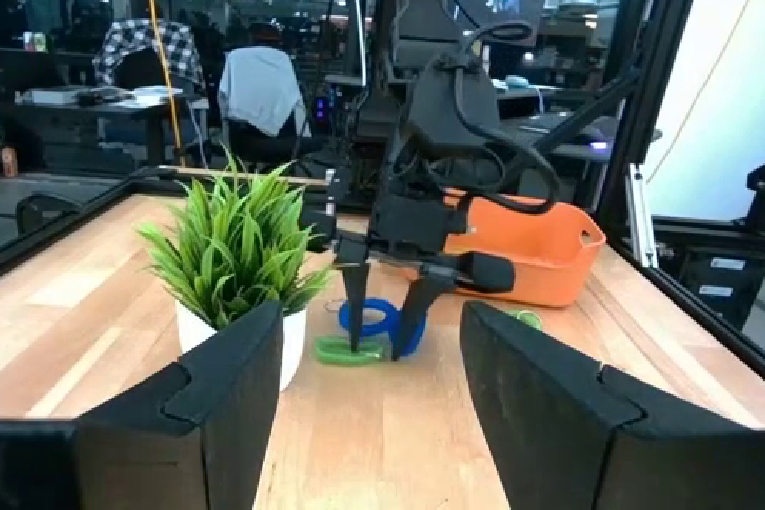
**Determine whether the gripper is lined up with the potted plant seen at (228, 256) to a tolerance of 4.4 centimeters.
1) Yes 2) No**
2) No

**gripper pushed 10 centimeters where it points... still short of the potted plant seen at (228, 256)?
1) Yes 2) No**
1) Yes

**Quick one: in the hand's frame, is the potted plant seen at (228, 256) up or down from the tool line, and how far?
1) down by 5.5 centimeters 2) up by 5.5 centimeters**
1) down by 5.5 centimeters

